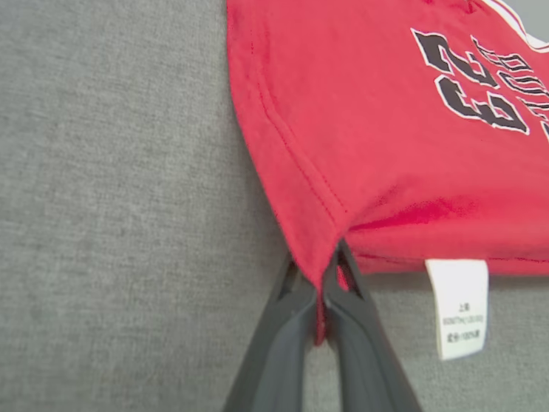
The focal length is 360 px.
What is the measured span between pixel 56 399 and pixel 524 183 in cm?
20.9

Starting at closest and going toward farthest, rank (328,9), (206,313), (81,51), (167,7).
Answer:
(206,313)
(81,51)
(167,7)
(328,9)

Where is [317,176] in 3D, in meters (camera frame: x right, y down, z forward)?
(0.014, -0.010, 0.124)

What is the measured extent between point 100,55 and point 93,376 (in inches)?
4.59

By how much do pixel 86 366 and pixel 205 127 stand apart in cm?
9.1

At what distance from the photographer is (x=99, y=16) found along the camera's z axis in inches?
6.33

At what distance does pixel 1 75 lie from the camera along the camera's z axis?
0.135 meters

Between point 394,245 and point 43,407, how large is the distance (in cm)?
11.4

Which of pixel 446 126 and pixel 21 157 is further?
pixel 446 126

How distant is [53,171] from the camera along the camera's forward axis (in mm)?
127

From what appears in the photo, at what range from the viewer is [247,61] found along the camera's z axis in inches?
6.55

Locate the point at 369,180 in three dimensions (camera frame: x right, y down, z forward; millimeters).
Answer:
(37, -10, 139)

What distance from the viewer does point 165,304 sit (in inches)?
4.81

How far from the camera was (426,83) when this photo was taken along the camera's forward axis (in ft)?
0.702

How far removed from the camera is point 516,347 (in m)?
0.166

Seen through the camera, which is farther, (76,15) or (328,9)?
(328,9)

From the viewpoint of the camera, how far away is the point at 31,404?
0.338 feet

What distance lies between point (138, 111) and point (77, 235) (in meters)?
0.052

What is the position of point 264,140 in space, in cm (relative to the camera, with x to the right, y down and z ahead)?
(-0.4, -2.5, 14.0)

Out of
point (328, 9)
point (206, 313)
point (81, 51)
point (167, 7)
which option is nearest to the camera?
point (206, 313)

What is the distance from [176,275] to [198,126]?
6.1cm

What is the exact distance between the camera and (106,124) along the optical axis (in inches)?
5.49

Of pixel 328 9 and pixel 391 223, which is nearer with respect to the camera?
pixel 391 223
